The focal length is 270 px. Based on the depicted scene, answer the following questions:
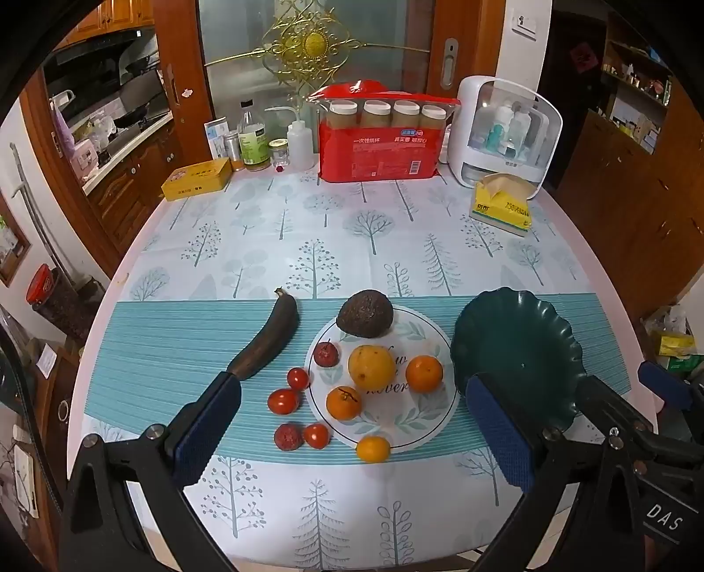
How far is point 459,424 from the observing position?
28.4 centimetres

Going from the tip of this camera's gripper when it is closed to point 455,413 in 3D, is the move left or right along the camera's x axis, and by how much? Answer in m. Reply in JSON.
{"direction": "right", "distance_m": 0.129}

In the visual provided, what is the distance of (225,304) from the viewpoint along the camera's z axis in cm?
38.2

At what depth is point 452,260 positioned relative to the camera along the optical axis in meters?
0.440

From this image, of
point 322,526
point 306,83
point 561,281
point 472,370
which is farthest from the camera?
point 306,83

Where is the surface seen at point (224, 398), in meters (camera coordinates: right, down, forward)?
(-0.050, 0.040, 0.094)

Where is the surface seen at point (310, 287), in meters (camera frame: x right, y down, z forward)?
(-0.059, -0.017, 0.402)

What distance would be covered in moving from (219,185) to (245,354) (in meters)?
0.470

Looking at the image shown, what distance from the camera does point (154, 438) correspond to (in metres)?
0.060

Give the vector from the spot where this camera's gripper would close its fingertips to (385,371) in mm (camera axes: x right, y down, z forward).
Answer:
(39, 45, 155)

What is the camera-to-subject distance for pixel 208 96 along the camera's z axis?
504mm

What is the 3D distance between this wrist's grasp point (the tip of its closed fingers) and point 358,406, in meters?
0.168

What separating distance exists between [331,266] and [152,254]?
15.27 inches

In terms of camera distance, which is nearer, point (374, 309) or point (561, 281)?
point (374, 309)

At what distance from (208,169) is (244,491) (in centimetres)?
68.1

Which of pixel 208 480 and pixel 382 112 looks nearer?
pixel 208 480

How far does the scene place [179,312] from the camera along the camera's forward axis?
371 millimetres

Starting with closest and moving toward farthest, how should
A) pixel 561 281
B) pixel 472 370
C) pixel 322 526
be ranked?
pixel 322 526 → pixel 472 370 → pixel 561 281

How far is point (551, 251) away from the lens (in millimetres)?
469

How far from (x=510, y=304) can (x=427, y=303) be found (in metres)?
0.134

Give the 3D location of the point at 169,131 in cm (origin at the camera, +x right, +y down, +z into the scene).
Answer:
(-128.8, -118.6, 132.3)

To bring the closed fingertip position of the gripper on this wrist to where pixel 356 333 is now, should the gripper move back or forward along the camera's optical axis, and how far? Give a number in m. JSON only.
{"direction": "forward", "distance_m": 0.197}

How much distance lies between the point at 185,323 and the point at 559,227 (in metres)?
0.837

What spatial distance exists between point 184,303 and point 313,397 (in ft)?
0.855

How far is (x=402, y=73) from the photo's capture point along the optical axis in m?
0.535

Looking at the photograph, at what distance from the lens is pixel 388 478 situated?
0.820 feet
